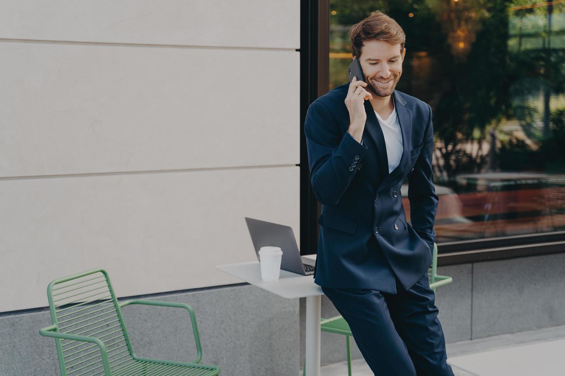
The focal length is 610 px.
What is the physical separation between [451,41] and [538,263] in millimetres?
1975

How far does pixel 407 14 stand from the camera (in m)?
4.66

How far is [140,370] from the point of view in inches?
113

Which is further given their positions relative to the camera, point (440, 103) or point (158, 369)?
point (440, 103)

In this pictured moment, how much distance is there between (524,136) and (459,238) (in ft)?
3.72

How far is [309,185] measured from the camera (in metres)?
4.07

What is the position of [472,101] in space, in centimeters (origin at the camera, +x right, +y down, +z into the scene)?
(157, -72, 509)

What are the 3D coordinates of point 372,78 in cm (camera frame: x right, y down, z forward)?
(32, -40, 222)

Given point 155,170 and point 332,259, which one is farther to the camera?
point 155,170

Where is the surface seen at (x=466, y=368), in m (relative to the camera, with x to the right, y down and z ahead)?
(0.59, 0.58, 1.98)

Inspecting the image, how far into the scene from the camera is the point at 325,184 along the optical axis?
83.7 inches

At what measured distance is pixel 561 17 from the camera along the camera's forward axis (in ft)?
17.5

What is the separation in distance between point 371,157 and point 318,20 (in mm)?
2001

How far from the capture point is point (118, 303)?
301cm

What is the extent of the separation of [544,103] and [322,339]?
291cm

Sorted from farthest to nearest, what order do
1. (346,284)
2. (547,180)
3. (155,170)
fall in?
(547,180), (155,170), (346,284)

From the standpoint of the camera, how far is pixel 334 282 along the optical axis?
2191mm

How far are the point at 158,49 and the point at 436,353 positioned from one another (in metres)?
2.31

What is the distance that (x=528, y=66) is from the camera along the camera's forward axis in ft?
17.3

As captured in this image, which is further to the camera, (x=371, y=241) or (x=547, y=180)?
(x=547, y=180)

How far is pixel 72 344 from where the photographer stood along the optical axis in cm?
339

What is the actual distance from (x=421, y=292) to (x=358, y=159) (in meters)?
0.58

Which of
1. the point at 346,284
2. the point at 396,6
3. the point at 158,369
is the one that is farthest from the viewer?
the point at 396,6
